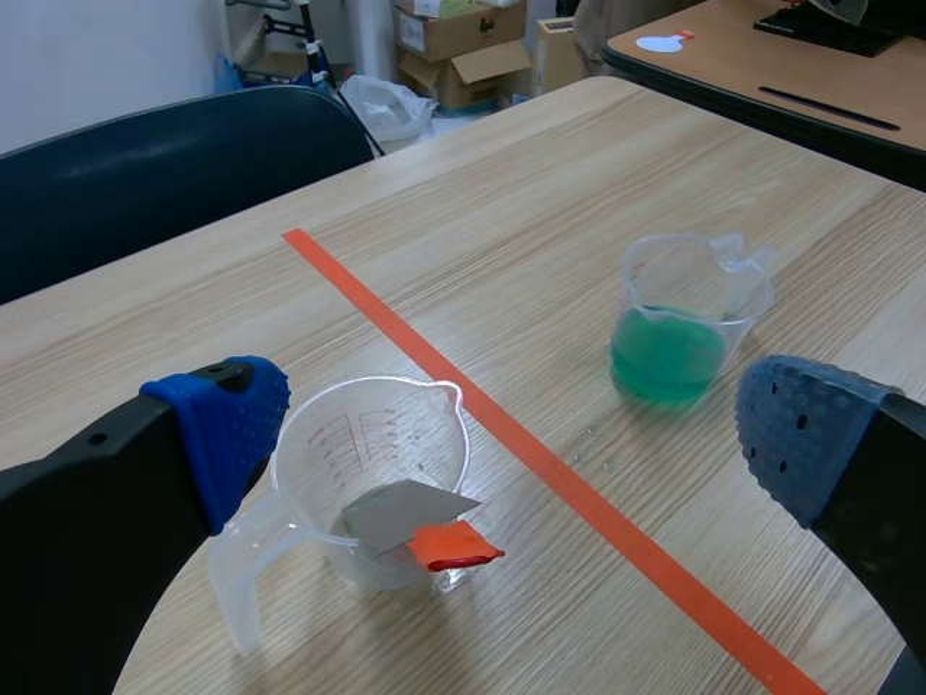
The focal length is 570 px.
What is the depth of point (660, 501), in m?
0.346
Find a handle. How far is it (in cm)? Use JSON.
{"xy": [265, 532], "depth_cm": 25.1}
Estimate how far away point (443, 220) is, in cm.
54.9
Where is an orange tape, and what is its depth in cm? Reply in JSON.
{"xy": [673, 579], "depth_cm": 31.4}
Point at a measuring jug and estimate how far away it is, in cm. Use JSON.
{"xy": [371, 433], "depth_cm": 32.2}
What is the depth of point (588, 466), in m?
0.363
